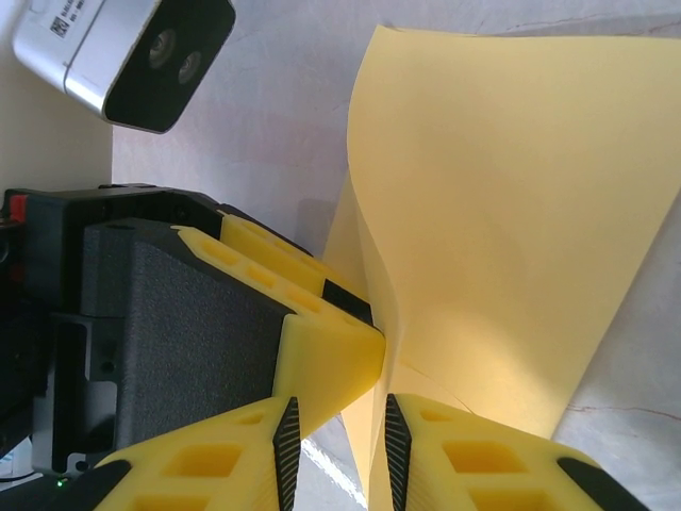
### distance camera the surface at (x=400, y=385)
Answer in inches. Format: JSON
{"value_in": 5.4}

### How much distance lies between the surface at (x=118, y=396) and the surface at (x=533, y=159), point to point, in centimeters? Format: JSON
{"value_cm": 11.4}

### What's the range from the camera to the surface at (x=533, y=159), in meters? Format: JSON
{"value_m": 0.106}

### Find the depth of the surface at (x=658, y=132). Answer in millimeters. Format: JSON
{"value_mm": 88}

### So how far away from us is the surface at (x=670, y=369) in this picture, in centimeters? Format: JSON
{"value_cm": 8.9}

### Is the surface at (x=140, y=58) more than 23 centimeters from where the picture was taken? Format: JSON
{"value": false}

